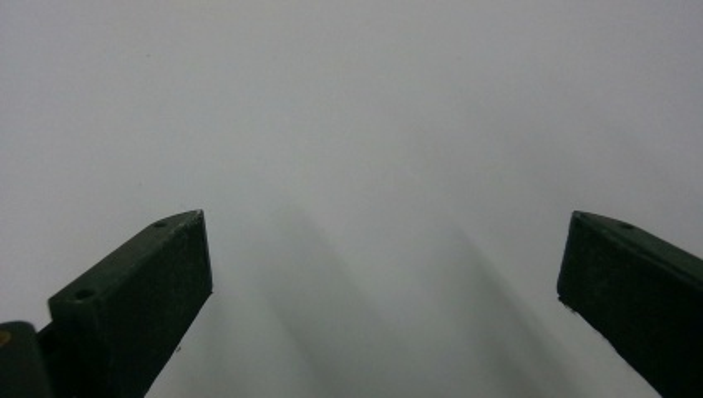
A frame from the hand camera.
Depth-wise, of pixel (624, 312) and pixel (72, 191), the nearer is pixel (624, 312).
Depth-wise, of pixel (519, 116) and pixel (591, 335), the nearer is pixel (591, 335).
Depth-wise, of pixel (229, 327) and pixel (476, 188), the nearer is pixel (229, 327).
The distance from the camera to pixel (227, 55) comes out to 15.5 centimetres.
